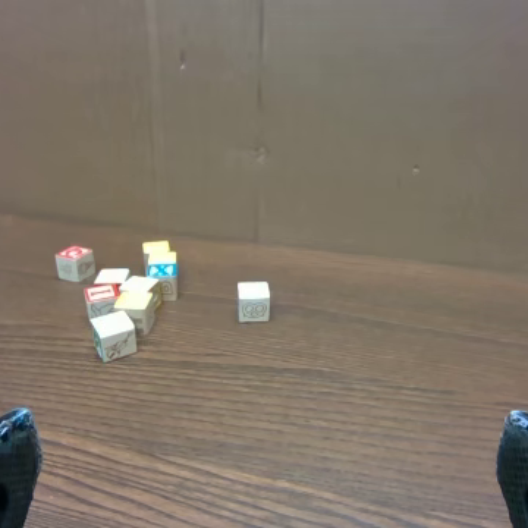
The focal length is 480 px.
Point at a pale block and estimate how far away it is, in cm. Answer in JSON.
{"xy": [72, 258], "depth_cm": 52.8}
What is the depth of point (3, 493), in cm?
8.3
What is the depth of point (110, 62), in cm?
59.9
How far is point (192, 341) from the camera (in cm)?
44.1
